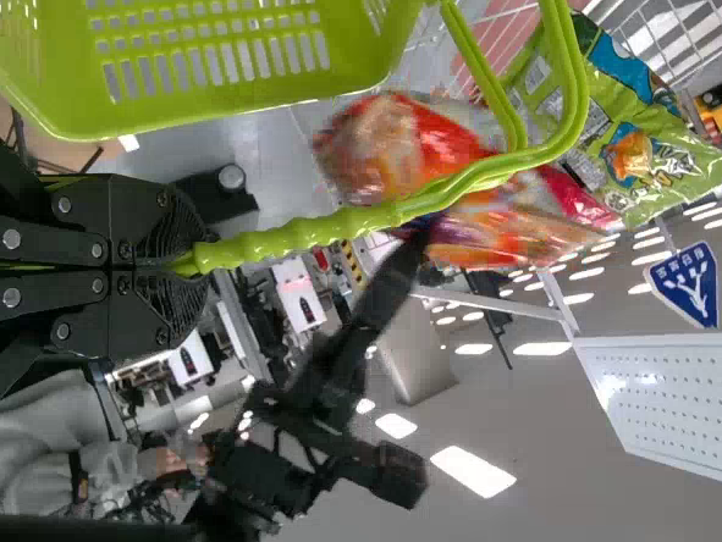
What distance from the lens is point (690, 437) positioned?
1.758 feet

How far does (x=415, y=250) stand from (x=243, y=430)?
20.9 cm

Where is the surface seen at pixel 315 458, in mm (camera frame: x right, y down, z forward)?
(-38, 158, 404)

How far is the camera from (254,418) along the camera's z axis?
15.68 inches

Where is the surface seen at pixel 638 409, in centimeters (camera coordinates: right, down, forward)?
(35.1, 17.6, 59.8)

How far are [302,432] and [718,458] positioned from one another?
46.1 centimetres

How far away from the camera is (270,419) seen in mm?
387

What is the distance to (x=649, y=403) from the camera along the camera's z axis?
575 millimetres

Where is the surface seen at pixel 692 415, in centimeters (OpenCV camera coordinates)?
(36.8, 16.1, 52.2)

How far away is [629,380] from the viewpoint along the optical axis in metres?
0.592

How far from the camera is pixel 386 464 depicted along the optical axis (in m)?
0.403

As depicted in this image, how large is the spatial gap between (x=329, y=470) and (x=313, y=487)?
23mm

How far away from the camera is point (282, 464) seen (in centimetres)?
40.9

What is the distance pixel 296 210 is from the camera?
415.5cm

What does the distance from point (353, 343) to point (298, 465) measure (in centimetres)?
13.2

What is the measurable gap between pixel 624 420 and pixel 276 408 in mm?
499

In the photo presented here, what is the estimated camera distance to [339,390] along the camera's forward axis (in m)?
0.356
